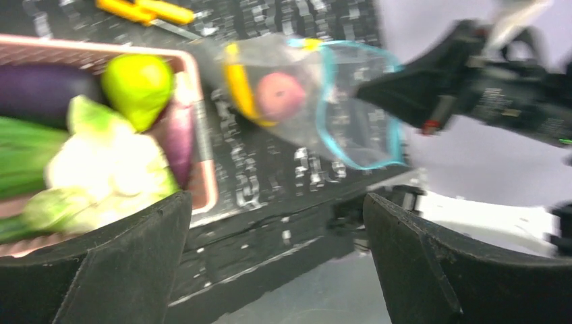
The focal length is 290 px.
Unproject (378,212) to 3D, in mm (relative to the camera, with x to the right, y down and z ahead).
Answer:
(43, 21, 127)

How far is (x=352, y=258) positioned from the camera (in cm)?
65.2

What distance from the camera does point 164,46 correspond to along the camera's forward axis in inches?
17.57

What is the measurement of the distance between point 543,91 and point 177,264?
0.32 meters

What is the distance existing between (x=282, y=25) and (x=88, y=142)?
0.45 meters

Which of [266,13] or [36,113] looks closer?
[36,113]

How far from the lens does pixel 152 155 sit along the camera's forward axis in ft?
1.02

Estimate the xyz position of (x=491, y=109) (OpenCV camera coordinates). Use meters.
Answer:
(0.194, -0.051, 0.266)

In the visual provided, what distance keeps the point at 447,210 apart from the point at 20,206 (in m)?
0.62

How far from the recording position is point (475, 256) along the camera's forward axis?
0.07m

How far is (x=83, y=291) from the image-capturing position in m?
0.07

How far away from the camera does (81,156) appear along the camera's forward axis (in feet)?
0.89

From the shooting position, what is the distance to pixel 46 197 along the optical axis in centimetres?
26.4

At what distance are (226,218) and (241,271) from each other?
0.09 m

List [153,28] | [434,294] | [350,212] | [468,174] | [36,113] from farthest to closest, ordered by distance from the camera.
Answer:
[468,174] → [350,212] → [153,28] → [36,113] → [434,294]

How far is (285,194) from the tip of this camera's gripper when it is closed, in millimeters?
411

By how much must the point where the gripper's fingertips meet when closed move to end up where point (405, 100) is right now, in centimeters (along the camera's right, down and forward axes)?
(13.4, -8.6, 15.6)

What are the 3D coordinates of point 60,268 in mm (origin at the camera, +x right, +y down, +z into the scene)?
(-47, 22, 62)

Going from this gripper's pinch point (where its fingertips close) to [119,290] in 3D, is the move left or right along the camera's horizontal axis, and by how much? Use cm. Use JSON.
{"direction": "left", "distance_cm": 4.5}

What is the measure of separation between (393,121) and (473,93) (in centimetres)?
9.2

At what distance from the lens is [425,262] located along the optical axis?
8.7 centimetres

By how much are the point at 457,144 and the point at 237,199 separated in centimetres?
60.9

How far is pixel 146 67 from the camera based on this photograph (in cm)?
31.8

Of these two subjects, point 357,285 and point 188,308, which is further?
point 357,285

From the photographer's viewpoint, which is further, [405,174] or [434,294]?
[405,174]

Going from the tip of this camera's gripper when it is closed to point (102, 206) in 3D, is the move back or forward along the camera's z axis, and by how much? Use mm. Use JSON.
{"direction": "forward", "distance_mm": 128}

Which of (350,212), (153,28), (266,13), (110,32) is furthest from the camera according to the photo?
(350,212)
